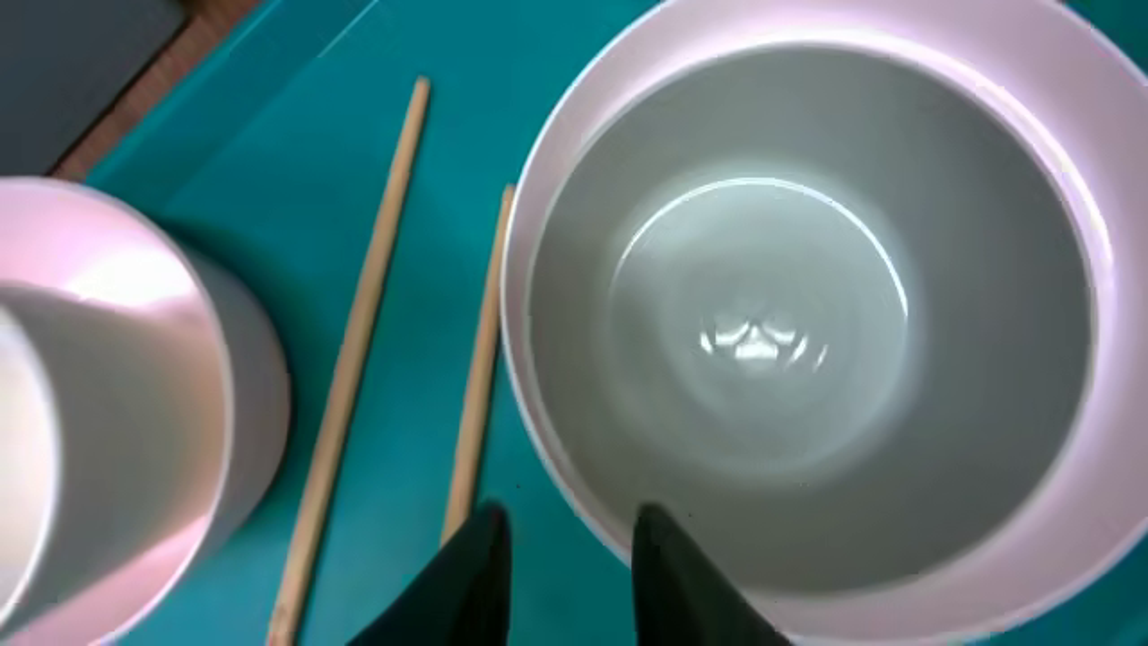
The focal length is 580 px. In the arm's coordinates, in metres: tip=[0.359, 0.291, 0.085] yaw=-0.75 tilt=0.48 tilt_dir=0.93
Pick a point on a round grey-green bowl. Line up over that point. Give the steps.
Round grey-green bowl: pixel (808, 305)
Spot straight below the gripper: (582, 463)
Offset right in the picture ≈ 0.065 m
Offset up in the picture ≈ 0.043 m
Picture right, in the arm's axes = (cos(yaw), sin(yaw)) = (cos(-0.75), sin(-0.75)) = (0.732, -0.682)
Picture up, in the arm's axes = (-sin(yaw), cos(yaw)) = (0.682, 0.732)
Move = offset right · picture right + offset up · picture up = 0.065 · (0.732, -0.682) + 0.043 · (0.682, 0.732) = (0.077, -0.013) m
Goal = tip + move = (0.359, 0.291) + (0.077, -0.013) = (0.436, 0.278) m
Length of the move = √(0.077² + (-0.013)²) = 0.078 m
Lined up before the move (within 0.02 m)? 0.078 ≥ 0.02, so no
